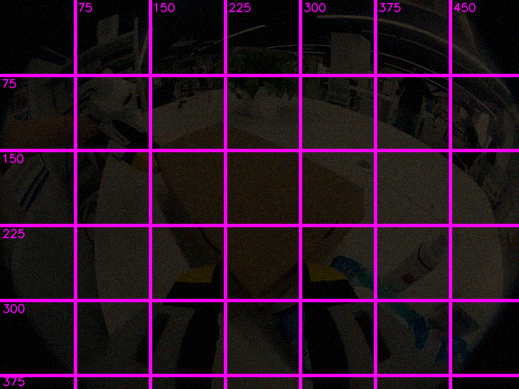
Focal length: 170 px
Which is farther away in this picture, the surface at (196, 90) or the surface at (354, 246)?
the surface at (196, 90)
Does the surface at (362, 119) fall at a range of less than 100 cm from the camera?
yes
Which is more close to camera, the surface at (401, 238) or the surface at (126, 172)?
the surface at (401, 238)
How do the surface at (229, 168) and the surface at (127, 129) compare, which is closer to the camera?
the surface at (229, 168)
